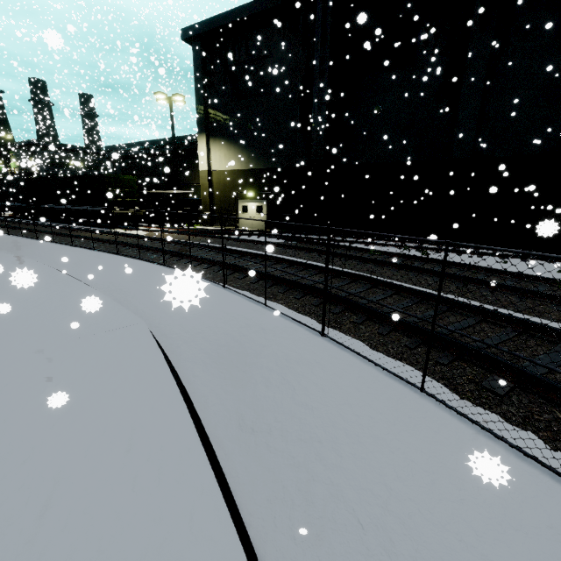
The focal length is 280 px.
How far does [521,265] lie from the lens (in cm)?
1215

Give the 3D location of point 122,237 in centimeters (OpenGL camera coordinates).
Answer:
(-1000, 274, -1773)

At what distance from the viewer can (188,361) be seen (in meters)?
4.92

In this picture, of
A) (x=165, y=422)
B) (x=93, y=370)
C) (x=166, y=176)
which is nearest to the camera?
(x=165, y=422)

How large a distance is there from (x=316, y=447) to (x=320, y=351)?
6.45 feet

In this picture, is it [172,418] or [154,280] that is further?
[154,280]

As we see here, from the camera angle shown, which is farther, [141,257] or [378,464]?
[141,257]

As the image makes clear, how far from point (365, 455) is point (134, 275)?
9.10m

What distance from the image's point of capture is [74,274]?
9852 millimetres

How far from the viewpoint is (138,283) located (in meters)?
8.70

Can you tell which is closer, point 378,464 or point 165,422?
point 378,464

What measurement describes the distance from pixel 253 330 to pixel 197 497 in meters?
3.56

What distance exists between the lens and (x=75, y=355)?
4.34m

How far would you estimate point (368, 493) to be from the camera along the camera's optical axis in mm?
2531

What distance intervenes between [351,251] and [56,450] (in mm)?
13240

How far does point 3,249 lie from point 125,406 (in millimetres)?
17838

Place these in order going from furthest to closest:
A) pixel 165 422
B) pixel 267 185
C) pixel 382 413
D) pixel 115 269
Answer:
1. pixel 267 185
2. pixel 115 269
3. pixel 382 413
4. pixel 165 422

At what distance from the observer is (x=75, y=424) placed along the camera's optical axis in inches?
119

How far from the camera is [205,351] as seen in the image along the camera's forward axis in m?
5.25

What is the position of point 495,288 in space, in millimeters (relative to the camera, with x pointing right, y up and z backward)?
(6173, -239, -8047)

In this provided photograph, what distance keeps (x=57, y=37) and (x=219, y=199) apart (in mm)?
25408

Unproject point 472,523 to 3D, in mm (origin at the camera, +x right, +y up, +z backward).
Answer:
(1574, -1999, -2305)

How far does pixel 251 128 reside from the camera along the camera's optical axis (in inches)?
891
